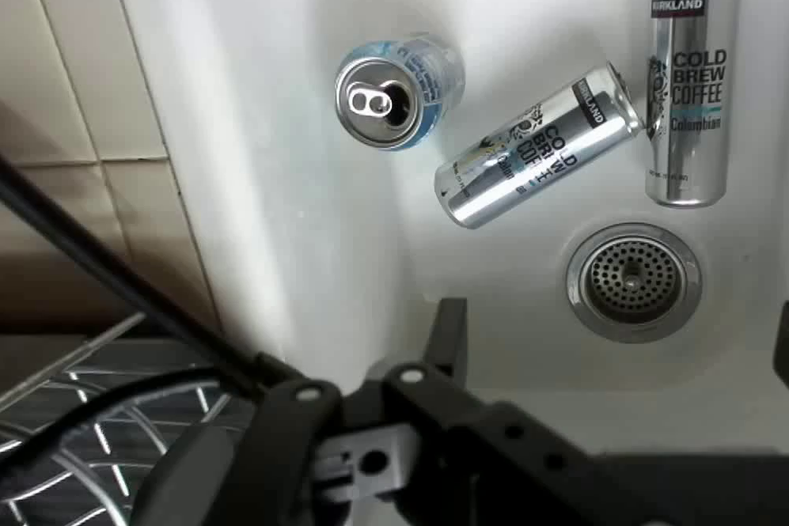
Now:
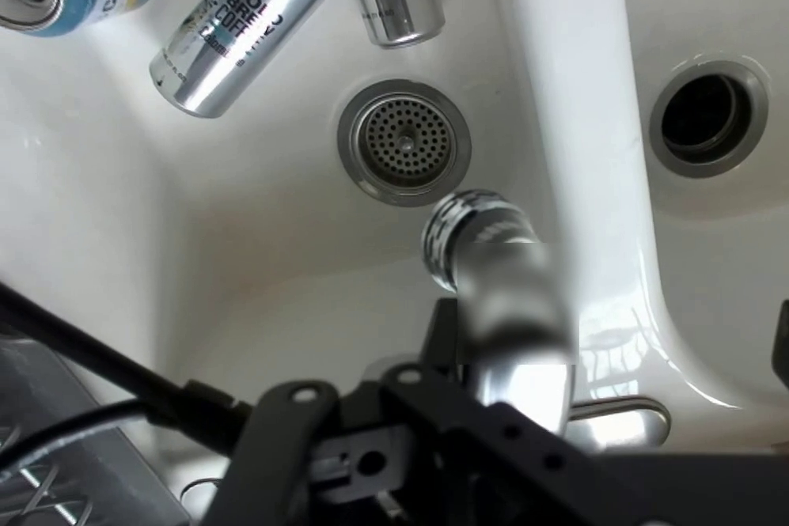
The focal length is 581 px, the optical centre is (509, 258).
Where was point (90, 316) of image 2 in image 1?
hidden
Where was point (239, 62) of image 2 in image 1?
[519, 188]
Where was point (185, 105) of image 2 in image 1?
[455, 214]
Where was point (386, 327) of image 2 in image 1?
hidden
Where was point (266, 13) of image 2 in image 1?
[561, 152]
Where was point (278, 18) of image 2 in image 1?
[572, 159]
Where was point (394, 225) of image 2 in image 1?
[595, 355]
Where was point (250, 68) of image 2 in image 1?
[527, 194]
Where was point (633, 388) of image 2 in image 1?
out of view
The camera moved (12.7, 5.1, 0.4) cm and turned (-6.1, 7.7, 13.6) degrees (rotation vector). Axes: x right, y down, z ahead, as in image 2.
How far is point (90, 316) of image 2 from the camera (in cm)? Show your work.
Same point in image 1: hidden, so can't triangulate
Estimated depth ~ 38.0 cm
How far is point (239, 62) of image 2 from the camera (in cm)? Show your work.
Same point in image 1: (519, 188)
Lens distortion: small
Without the rotation = (519, 188) rotated by (6.1, -7.7, -13.6) degrees = (416, 133)
Parallax in x = 416 - 239 = 177 px
Pixels from centre = 416 - 509 = -93 px
Depth = (focal length * move right - pixels from centre * move ahead) / parallax = (581 * 12.7 - (-93) * 0.4) / 177 = (7378.7 - (-37.2)) / 177 = 7415.9 / 177 = 41.9 cm
